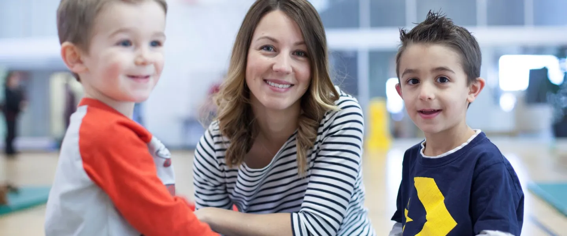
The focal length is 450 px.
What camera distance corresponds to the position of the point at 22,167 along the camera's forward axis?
26.8 feet

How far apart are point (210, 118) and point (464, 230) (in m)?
1.34

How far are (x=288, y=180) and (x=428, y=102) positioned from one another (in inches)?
26.9

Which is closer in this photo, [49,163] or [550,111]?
[49,163]

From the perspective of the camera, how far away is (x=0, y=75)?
11312mm

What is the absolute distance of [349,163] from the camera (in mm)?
1605

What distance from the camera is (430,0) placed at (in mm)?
11664

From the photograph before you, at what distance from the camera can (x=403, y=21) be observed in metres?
11.7

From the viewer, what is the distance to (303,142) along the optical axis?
1661mm

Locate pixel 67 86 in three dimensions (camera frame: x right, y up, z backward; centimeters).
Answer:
(-532, 77, -1113)

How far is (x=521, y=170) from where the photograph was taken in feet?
20.8

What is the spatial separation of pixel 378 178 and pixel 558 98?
6.37 meters

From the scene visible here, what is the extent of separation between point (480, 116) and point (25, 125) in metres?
12.1

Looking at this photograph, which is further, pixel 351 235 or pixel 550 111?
pixel 550 111

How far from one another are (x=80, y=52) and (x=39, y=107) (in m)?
12.5

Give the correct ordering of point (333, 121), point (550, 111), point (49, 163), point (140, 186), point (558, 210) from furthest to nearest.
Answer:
point (550, 111)
point (49, 163)
point (558, 210)
point (333, 121)
point (140, 186)

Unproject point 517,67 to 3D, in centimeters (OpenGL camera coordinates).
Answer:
(599, 130, -1157)

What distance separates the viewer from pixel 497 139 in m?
11.4

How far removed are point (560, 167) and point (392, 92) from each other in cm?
510

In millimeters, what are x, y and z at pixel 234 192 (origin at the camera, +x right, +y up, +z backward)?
(-198, -300, -1821)

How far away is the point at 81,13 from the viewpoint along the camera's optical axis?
1076 millimetres

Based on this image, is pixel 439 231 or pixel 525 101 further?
pixel 525 101

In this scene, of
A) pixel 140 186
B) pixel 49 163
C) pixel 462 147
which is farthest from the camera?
pixel 49 163
